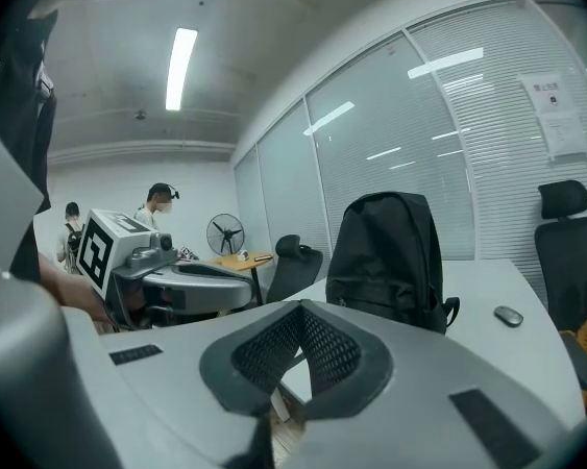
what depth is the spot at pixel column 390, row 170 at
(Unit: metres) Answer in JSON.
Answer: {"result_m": 0.891}
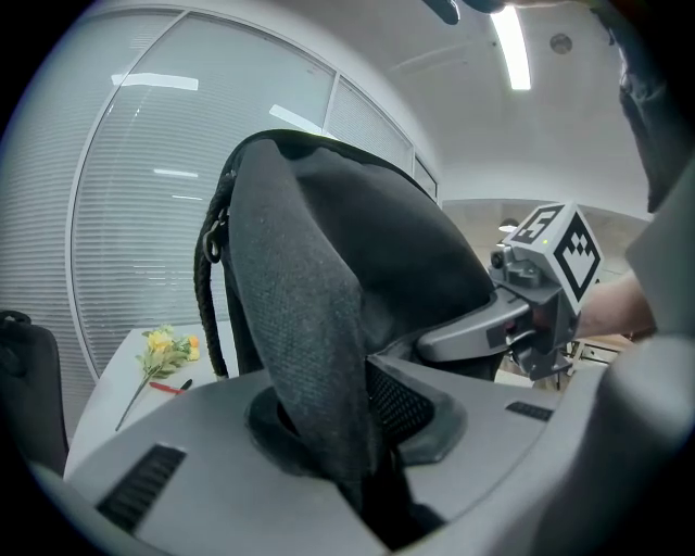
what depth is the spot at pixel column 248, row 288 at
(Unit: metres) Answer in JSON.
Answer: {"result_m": 0.068}
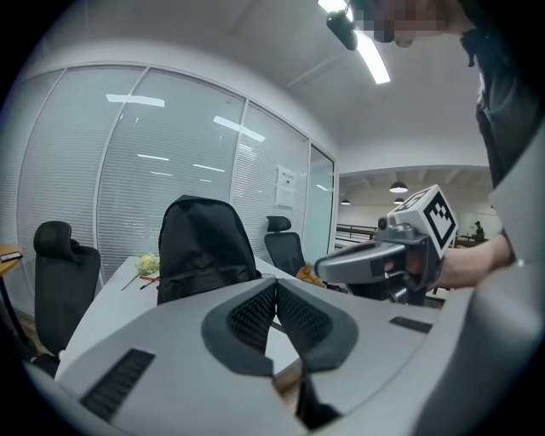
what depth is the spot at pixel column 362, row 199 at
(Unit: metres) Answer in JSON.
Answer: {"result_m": 3.441}
